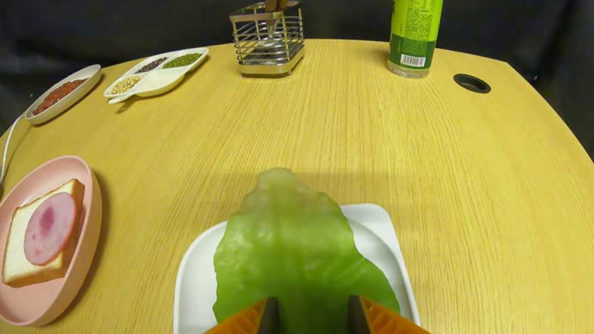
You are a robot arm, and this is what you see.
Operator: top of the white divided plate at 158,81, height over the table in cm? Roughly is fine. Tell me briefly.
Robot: It reaches 2 centimetres.
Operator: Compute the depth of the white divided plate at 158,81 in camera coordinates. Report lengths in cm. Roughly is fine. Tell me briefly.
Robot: 35 centimetres from the camera.
